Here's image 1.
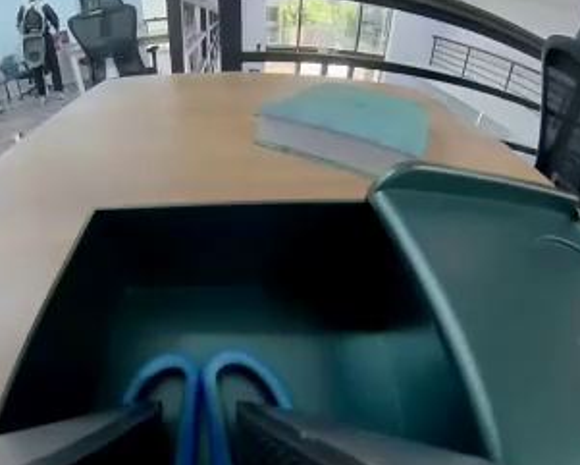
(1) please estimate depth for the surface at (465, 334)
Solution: 78mm.
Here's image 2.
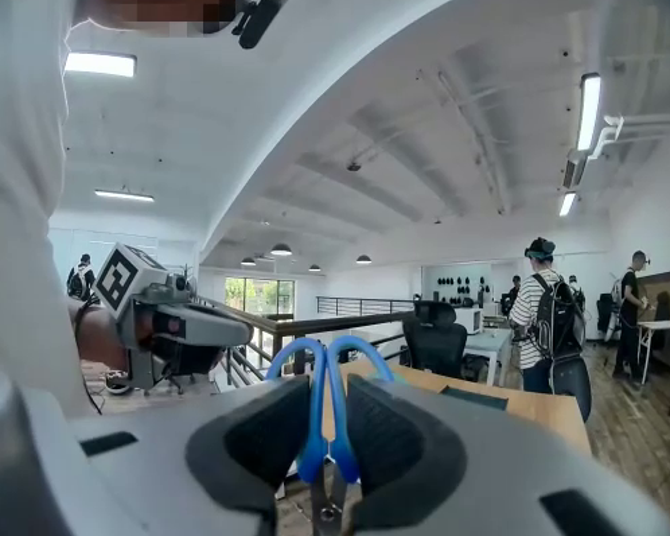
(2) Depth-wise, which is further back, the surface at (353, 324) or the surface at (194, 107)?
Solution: The surface at (194, 107).
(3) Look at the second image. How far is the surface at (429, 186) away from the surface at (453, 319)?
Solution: 3672mm.
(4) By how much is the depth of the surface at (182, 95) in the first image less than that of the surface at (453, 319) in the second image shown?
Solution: 777mm.
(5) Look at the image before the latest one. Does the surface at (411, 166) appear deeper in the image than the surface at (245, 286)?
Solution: No.
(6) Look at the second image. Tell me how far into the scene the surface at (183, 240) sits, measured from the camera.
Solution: 4257mm.
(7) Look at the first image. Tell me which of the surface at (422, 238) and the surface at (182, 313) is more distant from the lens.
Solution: The surface at (182, 313).
